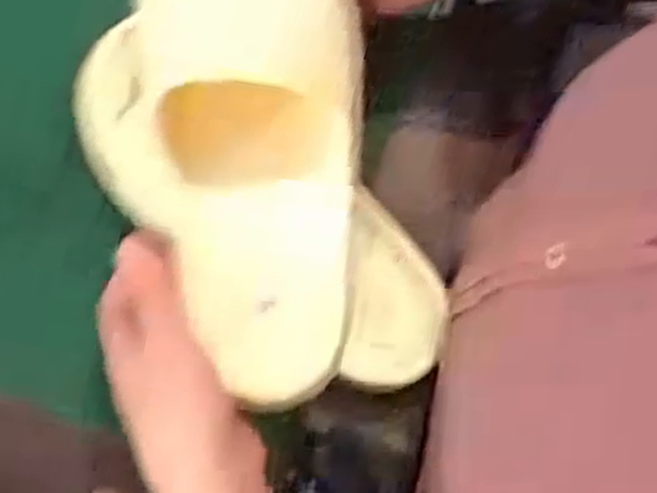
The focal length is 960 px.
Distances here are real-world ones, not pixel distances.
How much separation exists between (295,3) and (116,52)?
107 mm

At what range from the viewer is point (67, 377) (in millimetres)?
525

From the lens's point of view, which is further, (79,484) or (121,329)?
(79,484)

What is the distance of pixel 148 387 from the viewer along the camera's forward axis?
424 millimetres

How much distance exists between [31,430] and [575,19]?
0.359 meters

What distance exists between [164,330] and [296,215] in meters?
0.079

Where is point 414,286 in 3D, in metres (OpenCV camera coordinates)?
(0.045, 0.021, 0.508)

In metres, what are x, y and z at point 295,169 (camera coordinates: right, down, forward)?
(-0.015, -0.034, 0.432)

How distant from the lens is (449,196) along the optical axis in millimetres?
556

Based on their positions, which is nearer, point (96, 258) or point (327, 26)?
point (327, 26)

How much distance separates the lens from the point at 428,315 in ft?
1.651

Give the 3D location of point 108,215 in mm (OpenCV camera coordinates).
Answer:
(-124, -17, 534)

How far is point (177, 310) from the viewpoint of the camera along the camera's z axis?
1.419 ft

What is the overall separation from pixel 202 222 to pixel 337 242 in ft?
0.205

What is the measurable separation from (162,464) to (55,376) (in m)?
0.140

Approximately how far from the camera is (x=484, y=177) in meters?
0.553

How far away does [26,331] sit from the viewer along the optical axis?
1.714ft

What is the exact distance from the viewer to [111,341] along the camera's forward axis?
42.8 centimetres

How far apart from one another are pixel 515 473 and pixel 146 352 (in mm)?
168

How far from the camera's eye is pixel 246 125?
421 millimetres
